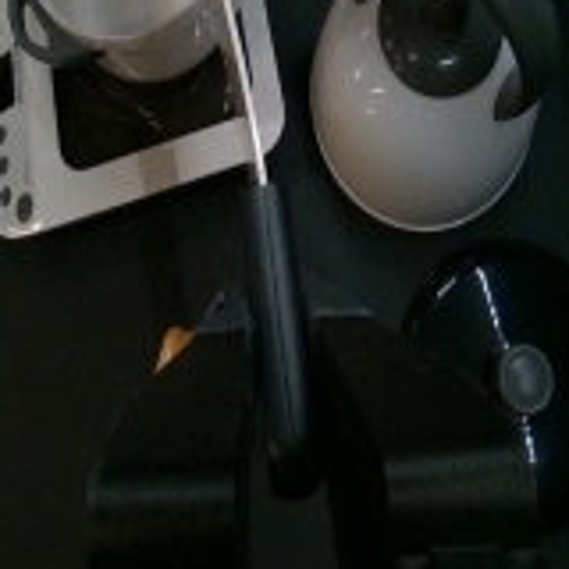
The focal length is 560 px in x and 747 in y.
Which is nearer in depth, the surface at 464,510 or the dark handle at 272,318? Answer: The surface at 464,510.
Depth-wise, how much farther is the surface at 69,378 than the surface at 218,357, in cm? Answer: 22.6 centimeters.
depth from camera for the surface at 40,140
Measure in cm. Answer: 31.7 centimeters.
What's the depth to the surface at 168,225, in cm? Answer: 33.5 centimeters.
